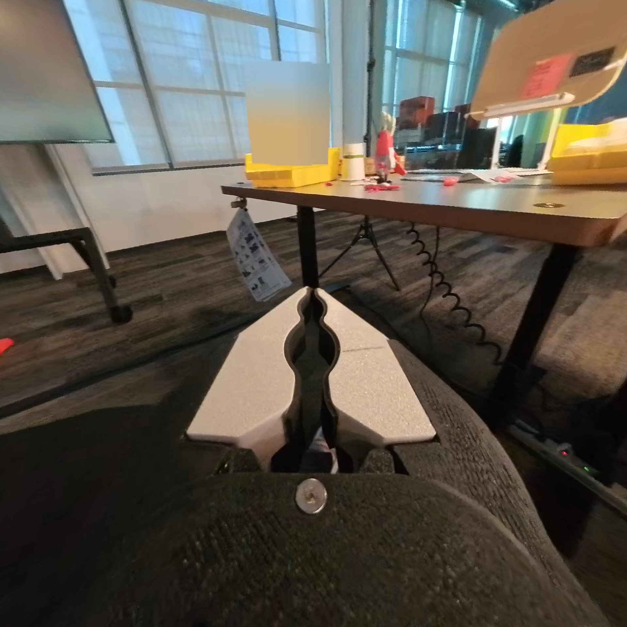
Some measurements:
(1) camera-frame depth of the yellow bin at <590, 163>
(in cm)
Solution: Approximately 45.8 centimetres
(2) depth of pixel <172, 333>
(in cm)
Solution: Approximately 141.2 centimetres
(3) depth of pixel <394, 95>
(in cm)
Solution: Approximately 412.6 centimetres
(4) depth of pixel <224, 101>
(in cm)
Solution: Approximately 295.4 centimetres
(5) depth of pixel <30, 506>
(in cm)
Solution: Approximately 23.7 centimetres
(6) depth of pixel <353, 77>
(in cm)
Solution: Approximately 345.2 centimetres
